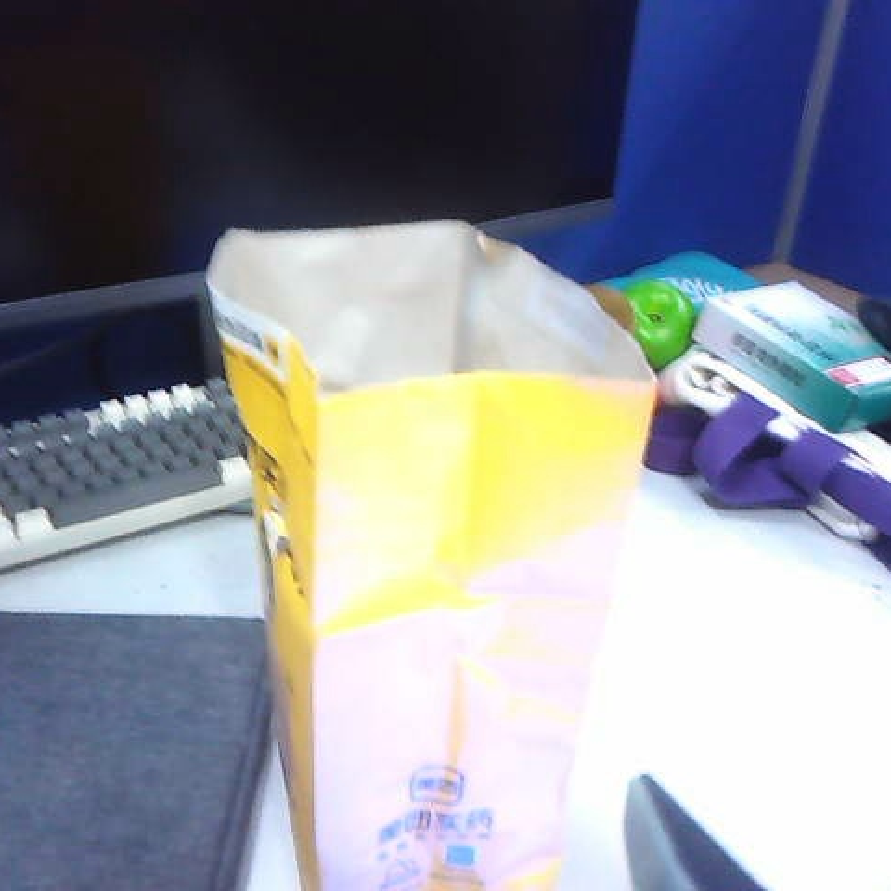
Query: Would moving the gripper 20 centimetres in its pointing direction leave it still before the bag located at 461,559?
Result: no
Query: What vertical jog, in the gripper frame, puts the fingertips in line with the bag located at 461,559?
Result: For the arm to point straight at the bag located at 461,559, its up/down shift in the tool frame is 7.1 centimetres down.
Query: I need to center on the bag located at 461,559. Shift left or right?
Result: For alignment with the bag located at 461,559, the direction of travel is right.
